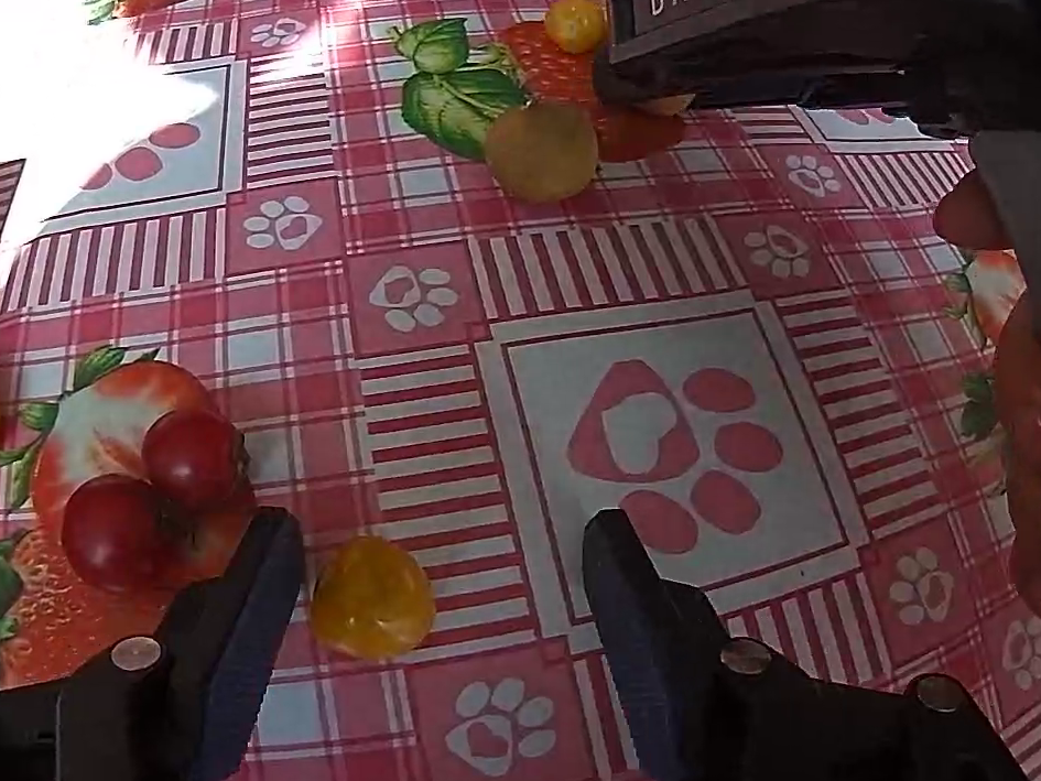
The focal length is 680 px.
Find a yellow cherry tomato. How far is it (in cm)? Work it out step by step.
Pixel: (370, 598)
Endpoints: (318, 580), (433, 618)
Apparent span = √((433 - 318)² + (618 - 580)²) = 121 px
True span ≈ 2.0 cm
Depth = focal length × true span / apparent span = 680 × 2.0 / 121 = 11.2 cm
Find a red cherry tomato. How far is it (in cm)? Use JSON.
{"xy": [193, 454], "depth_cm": 11.6}
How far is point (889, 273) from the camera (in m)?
0.161
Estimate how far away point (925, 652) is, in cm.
10.8
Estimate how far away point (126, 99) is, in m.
0.192
